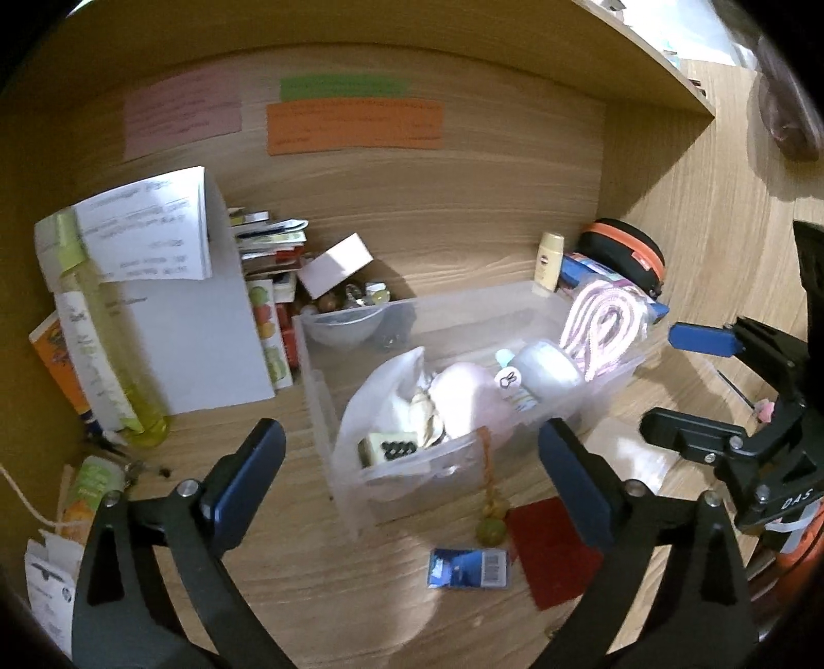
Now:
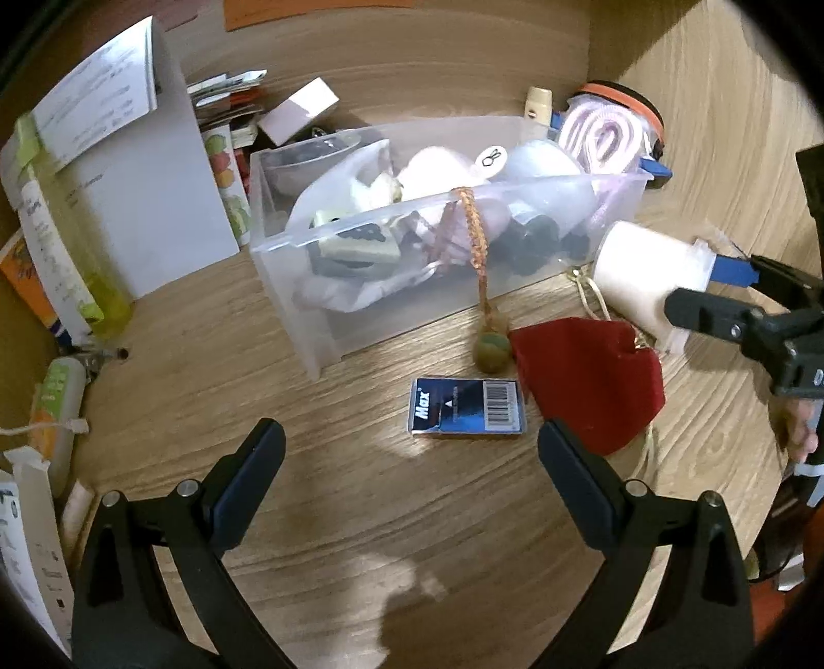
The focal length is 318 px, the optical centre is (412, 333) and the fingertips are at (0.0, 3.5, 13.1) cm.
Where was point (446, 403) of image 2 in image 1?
[455, 567]
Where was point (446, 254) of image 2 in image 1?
[464, 463]
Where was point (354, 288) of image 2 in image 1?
[393, 488]
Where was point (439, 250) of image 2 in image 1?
[459, 460]
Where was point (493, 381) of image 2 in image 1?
[490, 551]
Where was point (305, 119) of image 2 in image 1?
[341, 276]
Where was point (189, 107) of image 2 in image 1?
[238, 264]
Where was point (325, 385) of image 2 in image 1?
[362, 545]
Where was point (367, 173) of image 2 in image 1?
[405, 385]
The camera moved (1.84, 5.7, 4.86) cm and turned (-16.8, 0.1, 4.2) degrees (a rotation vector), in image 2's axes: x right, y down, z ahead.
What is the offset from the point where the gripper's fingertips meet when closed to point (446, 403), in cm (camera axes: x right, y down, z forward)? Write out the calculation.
Same point in image 1: (455, 567)
Lens distortion: too large to triangulate
Estimated depth: about 13.2 cm
Right of the camera = (x - centre x) * depth / focal length = (446 - 412) * 13.2 / 318 = 1.4 cm
Down from the camera = (y - centre y) * depth / focal length = (403 - 333) * 13.2 / 318 = 2.9 cm
Offset = (right, down, depth) - fingertips = (1.4, 2.9, 13.2) - (0.0, 3.5, 13.1) = (1.4, -0.6, 0.1) cm
Between the fingers? yes
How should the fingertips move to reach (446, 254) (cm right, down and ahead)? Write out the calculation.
Same point in image 1: (464, 463)
Lens distortion: too large to triangulate
Estimated depth: about 13.9 cm
Right of the camera = (x - centre x) * depth / focal length = (446 - 412) * 13.9 / 318 = 1.5 cm
Down from the camera = (y - centre y) * depth / focal length = (254 - 333) * 13.9 / 318 = -3.5 cm
Offset = (right, down, depth) - fingertips = (1.5, -3.5, 13.9) - (0.0, 3.5, 13.1) = (1.5, -7.0, 0.8) cm
Between the fingers? no
